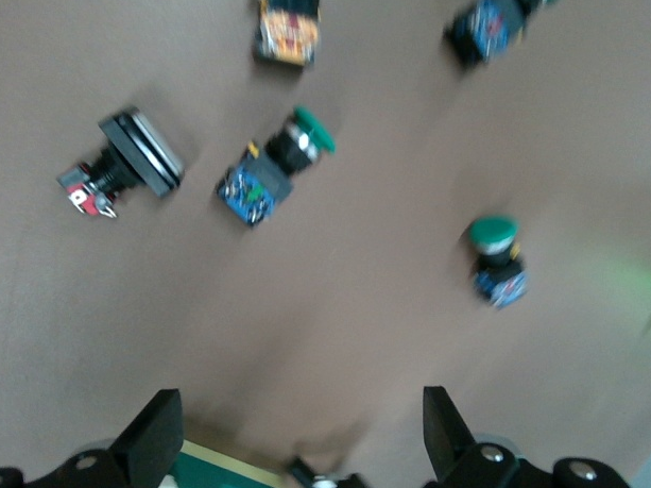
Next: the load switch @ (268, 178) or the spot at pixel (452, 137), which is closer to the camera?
the load switch @ (268, 178)

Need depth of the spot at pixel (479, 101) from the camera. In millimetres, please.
~323 mm

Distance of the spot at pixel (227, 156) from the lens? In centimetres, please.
~27.2 cm

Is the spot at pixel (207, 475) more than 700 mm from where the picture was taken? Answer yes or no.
no

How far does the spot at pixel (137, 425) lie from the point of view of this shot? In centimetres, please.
~12.3 cm

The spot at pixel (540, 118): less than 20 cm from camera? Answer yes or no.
no

